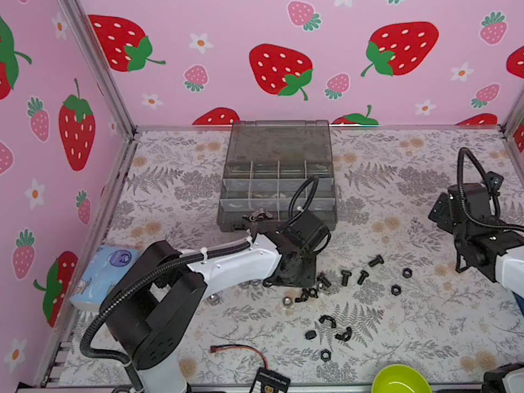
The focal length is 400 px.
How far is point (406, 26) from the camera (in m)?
1.00
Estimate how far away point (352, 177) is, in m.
1.12
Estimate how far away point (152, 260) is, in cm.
49.2
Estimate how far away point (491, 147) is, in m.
1.20
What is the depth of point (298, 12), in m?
0.99
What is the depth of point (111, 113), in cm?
118.6
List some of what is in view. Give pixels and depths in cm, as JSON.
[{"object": "red black wire", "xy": [212, 348], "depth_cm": 83.3}]
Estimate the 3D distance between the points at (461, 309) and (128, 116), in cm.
105.5
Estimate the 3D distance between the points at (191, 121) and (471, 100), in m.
0.86
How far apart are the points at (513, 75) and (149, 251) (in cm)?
108.5
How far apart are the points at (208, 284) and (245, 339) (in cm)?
40.5
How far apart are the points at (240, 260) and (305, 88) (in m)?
0.70
